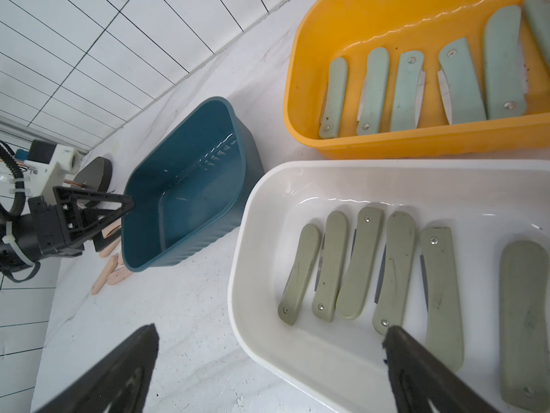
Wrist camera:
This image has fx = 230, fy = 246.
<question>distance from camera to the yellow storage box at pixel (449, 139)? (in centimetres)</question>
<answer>16.6</answer>
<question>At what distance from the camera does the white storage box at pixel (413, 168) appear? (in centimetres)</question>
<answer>16.5</answer>
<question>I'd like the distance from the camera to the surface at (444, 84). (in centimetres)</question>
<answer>21.5</answer>
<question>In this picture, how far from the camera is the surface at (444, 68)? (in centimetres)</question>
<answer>21.5</answer>
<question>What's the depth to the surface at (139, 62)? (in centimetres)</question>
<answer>48.4</answer>
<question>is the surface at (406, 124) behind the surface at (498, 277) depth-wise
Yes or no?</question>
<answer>Yes.</answer>
